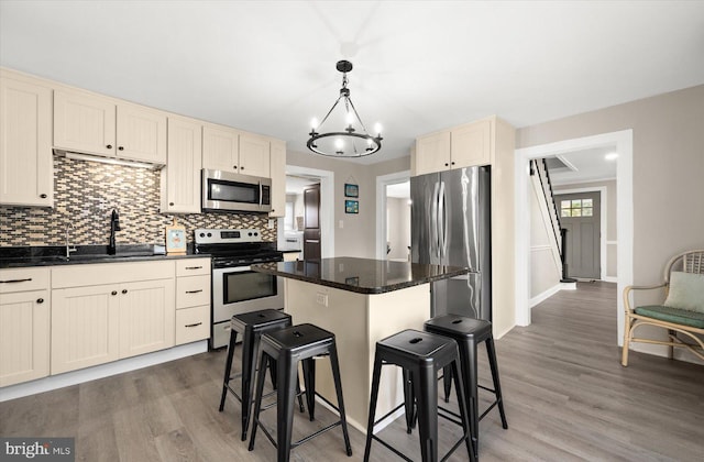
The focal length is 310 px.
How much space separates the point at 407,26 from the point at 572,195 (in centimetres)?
725

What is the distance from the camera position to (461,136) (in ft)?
11.3

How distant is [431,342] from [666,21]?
2.28m

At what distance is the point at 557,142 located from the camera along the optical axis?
337 centimetres

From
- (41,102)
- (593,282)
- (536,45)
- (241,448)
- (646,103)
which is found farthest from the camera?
(593,282)

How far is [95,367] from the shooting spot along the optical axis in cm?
246

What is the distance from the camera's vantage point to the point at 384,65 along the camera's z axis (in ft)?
7.30

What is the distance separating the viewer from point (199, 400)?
2.12 metres

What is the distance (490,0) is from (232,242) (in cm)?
324

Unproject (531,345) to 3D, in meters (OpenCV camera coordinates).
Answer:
(1.77, 1.13, 3.07)

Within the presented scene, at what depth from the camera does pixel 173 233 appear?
10.5 feet

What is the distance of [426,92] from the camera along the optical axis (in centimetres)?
267

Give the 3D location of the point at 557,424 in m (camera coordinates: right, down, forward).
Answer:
(1.20, 1.13, 1.83)

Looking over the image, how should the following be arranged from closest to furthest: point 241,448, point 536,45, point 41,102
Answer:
point 241,448, point 536,45, point 41,102

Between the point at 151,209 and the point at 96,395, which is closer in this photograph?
the point at 96,395

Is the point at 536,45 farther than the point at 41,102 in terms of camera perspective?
No

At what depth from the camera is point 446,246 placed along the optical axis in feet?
11.3

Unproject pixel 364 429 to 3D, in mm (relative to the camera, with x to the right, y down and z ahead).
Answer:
(72, 1123, 1767)

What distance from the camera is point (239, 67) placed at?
227 cm

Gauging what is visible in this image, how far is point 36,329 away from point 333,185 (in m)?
3.58

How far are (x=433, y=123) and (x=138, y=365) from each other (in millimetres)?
3662

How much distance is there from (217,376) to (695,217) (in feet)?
13.8

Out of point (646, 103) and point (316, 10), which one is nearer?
point (316, 10)
